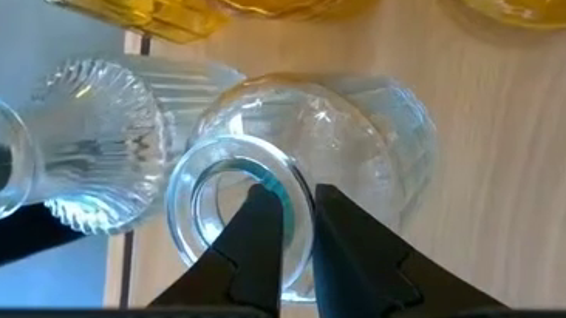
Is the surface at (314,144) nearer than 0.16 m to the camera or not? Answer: Yep
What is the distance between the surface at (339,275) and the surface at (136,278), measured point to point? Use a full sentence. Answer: The surface at (136,278) lies at a distance from the surface at (339,275) of about 0.207 m.
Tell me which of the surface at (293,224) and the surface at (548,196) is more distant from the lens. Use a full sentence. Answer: Ranking the surface at (293,224) and the surface at (548,196) by depth, the farther comes out as the surface at (548,196).
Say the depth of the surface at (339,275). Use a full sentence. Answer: The surface at (339,275) lies at roughly 0.078 m from the camera.
